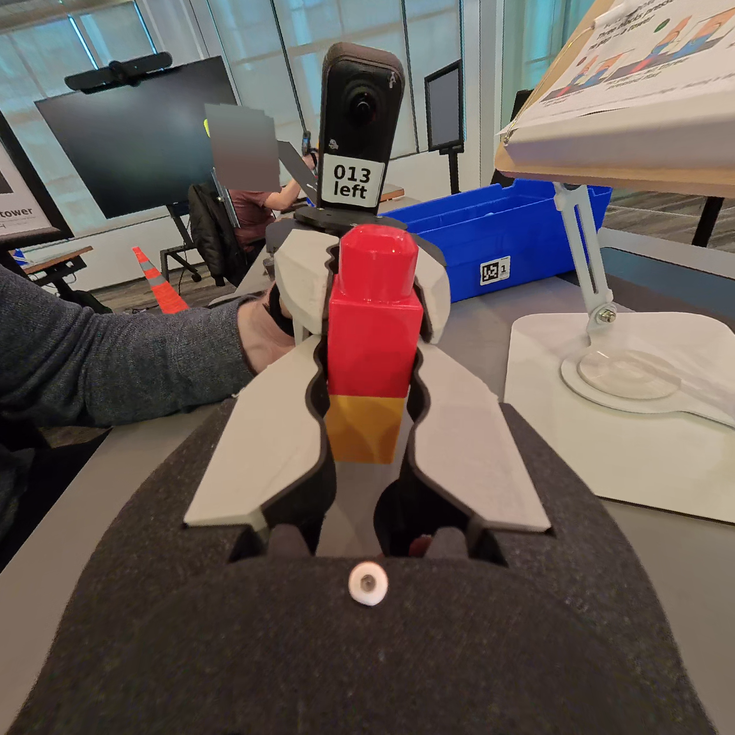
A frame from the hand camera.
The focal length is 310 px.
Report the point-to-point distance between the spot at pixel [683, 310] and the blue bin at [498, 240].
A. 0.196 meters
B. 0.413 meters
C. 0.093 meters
A. 0.196 meters
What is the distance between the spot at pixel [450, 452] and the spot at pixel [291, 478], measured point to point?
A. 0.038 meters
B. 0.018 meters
A. 0.038 meters
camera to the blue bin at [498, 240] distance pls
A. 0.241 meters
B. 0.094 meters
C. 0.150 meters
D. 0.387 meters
D. 0.387 meters
